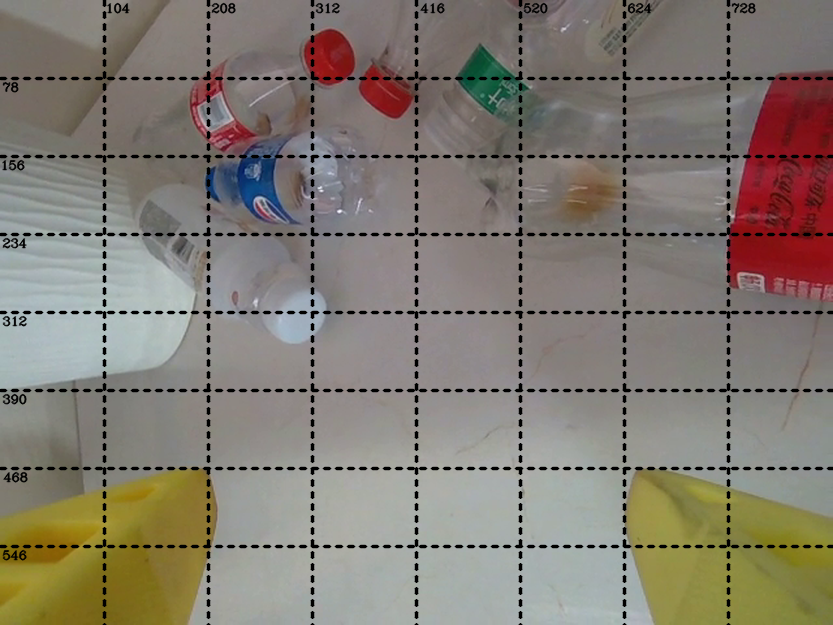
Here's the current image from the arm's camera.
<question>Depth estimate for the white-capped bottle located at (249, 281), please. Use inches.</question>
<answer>13.2 inches</answer>
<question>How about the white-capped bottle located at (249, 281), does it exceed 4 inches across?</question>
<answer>no</answer>
